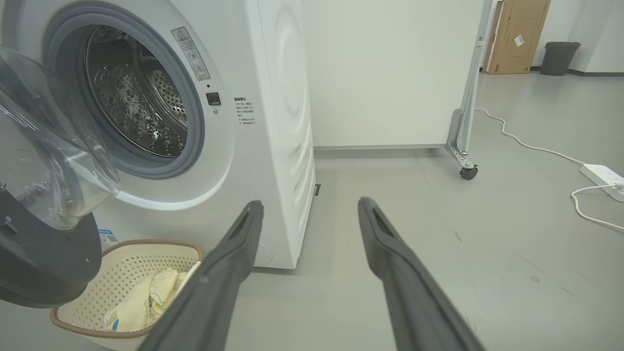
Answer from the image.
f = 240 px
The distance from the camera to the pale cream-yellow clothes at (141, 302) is 0.487 metres.
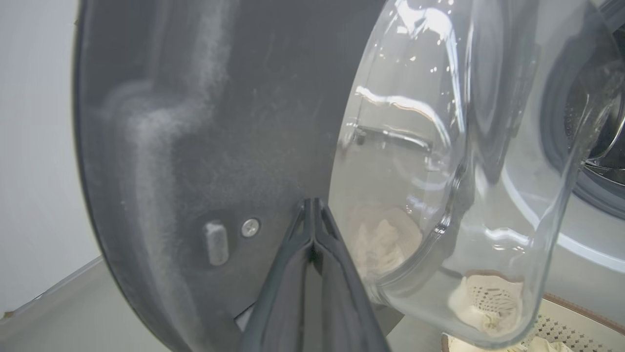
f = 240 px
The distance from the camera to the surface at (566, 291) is 0.388 metres.
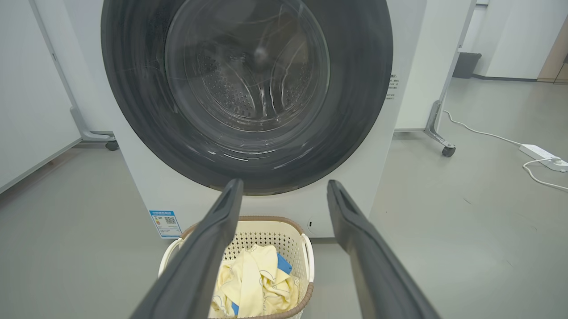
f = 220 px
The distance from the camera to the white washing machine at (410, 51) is 0.363 metres.
